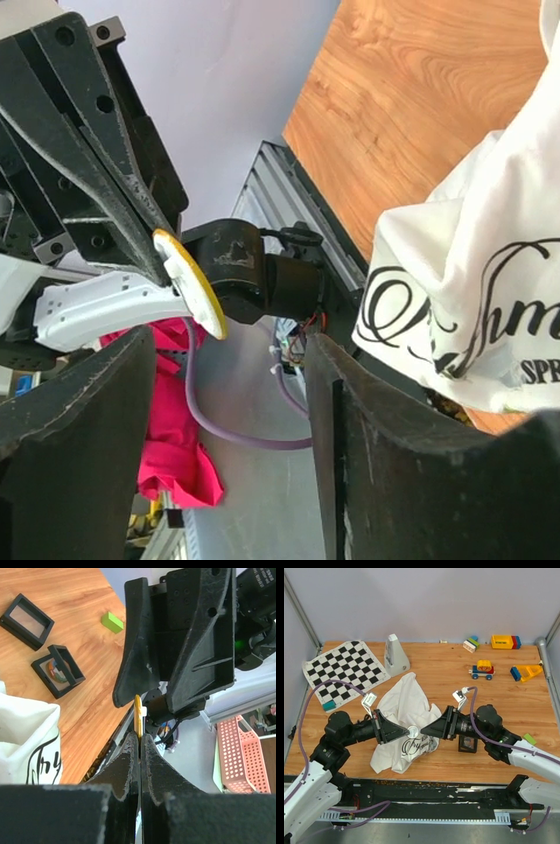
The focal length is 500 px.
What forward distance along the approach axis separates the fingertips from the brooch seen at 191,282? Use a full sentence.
For the fingertips to be even with the brooch seen at 191,282, the arm must advance 1.4 inches.
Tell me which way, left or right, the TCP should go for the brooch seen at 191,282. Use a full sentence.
To reach the brooch seen at 191,282, the hand has to go left.
